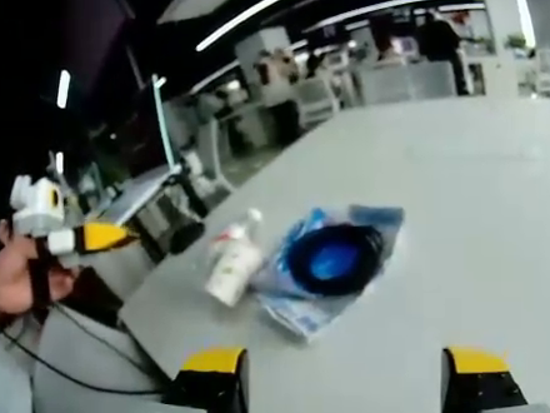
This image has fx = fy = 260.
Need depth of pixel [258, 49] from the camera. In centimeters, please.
396.4 centimeters
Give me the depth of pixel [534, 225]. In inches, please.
8.5 inches
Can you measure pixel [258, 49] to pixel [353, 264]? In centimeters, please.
459.7 centimeters
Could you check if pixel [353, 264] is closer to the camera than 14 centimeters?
No
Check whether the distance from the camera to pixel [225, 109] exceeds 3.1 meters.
Yes
